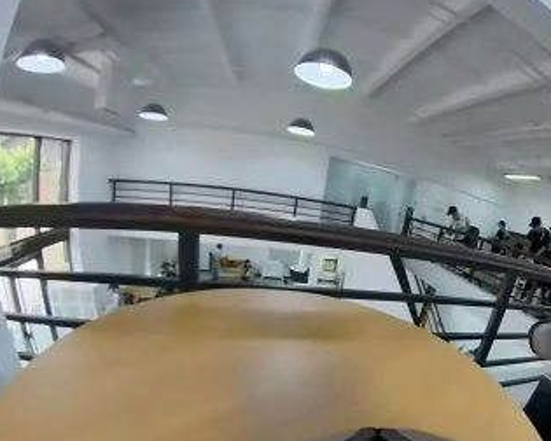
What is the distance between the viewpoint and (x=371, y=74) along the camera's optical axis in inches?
183.19

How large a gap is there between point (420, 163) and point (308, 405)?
665.7cm

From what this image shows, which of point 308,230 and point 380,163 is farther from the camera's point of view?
point 380,163

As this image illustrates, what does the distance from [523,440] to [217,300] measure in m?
0.82

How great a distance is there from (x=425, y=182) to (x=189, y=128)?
5.38 metres

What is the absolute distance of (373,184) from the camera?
602.3 centimetres

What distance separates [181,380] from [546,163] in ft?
22.36

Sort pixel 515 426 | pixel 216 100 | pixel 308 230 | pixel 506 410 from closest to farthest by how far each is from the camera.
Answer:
1. pixel 515 426
2. pixel 506 410
3. pixel 308 230
4. pixel 216 100

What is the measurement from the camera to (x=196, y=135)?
19.058 feet

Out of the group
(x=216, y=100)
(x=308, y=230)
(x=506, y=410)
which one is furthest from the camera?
(x=216, y=100)

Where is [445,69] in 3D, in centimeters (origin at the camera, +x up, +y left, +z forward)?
(263.2, -243.0, 361.8)

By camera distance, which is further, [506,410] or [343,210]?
[343,210]

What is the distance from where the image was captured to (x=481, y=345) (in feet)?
3.12

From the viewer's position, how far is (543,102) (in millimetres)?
2736

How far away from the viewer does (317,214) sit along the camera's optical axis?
6079 millimetres

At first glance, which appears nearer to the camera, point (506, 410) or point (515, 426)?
point (515, 426)

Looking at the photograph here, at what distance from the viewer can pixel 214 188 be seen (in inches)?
232.81

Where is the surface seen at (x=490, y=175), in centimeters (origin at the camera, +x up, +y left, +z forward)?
(159.9, -554.3, 573.2)

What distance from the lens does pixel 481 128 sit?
4.54 m

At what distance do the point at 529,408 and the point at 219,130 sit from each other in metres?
6.30

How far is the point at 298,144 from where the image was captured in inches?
234.23

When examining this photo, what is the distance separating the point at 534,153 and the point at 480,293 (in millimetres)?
3584

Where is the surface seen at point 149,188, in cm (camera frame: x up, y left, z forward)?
(73.5, 261.8, 583.8)
